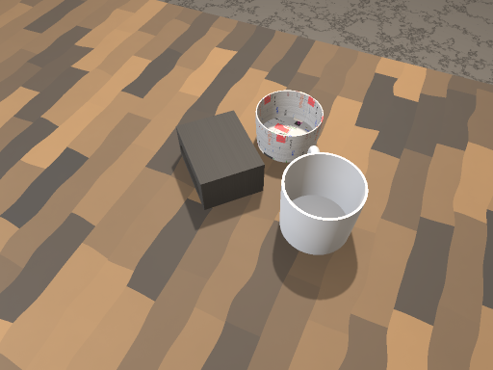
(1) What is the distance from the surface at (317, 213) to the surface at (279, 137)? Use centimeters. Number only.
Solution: 10
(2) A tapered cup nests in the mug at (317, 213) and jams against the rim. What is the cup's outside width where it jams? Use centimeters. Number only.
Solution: 8
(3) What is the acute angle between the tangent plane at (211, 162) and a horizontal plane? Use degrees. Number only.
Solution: 0
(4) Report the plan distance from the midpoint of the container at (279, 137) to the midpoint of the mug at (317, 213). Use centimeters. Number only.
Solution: 13
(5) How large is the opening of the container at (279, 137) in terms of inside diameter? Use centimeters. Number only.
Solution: 8
